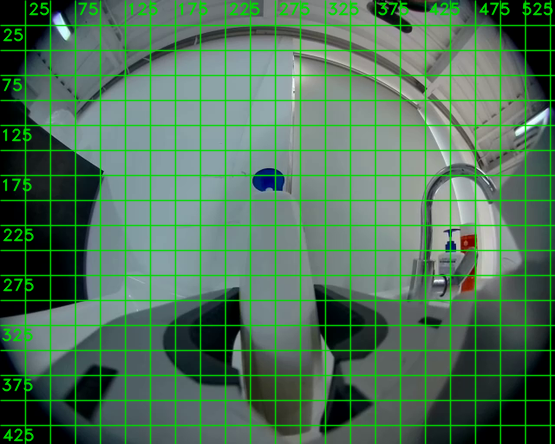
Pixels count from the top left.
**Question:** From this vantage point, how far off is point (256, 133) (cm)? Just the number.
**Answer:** 22.8

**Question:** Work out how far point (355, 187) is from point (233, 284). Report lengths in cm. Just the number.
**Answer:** 44.9

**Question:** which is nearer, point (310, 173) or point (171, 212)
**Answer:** point (171, 212)

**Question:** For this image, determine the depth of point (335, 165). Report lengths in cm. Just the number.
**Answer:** 40.9

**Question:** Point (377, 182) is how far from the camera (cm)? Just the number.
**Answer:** 41.7

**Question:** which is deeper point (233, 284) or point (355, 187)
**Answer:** point (355, 187)

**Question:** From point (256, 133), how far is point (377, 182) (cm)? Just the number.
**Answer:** 46.5

